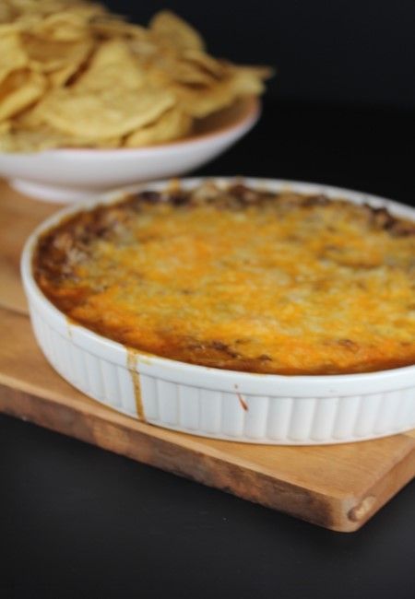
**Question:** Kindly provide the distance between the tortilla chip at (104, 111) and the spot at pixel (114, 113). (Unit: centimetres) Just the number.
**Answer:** 0.6

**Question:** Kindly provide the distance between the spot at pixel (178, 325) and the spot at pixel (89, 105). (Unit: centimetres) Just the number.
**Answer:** 21.2

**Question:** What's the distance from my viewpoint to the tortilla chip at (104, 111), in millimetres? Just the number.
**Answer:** 892

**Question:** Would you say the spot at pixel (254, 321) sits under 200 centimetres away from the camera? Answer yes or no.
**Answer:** Yes.

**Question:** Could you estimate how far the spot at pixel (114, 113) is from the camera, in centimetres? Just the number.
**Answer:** 89.2

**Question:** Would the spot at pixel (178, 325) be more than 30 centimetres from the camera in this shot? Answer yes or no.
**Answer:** Yes.

